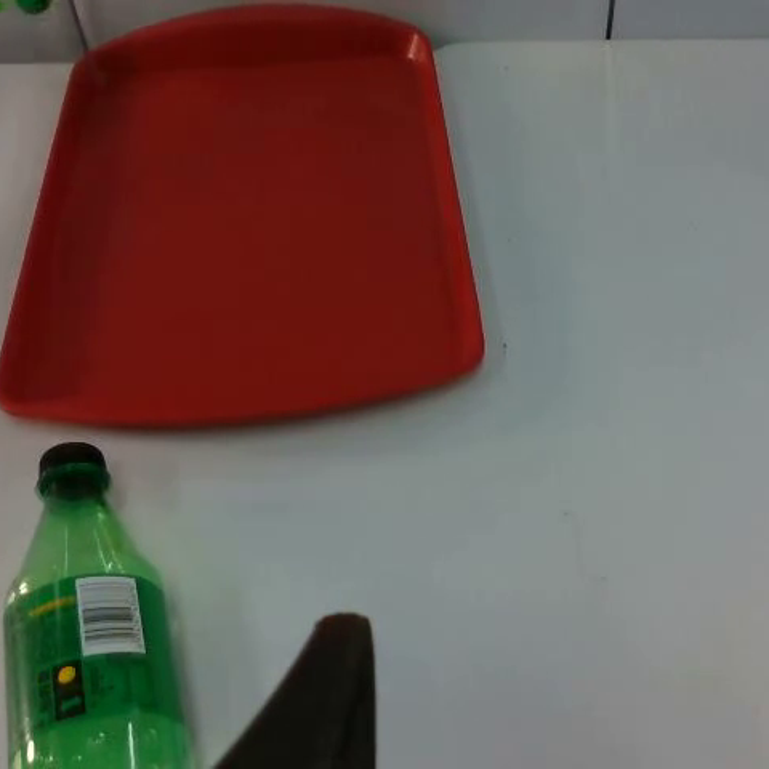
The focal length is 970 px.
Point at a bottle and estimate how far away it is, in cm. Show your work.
Pixel: (88, 649)
Opposite edges: (6, 609), (164, 605)
Size in the image = sqrt((164 - 6)^2 + (609 - 605)^2) = 158 px
Physical size ≈ 6.1 cm
Depth = focal length * physical size / size in the image = 970 * 6.1 / 158 = 37.4 cm
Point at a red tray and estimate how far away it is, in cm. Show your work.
Pixel: (249, 252)
Opposite edges: (27, 249), (454, 181)
Size in the image = sqrt((454 - 27)^2 + (249 - 181)^2) = 432 px
Physical size ≈ 26.0 cm
Depth = focal length * physical size / size in the image = 970 * 26.0 / 432 = 58.4 cm
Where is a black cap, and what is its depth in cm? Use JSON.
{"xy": [60, 455], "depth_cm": 44.3}
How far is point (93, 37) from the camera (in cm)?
75.7
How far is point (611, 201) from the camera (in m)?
0.609
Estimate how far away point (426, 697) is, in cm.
40.5
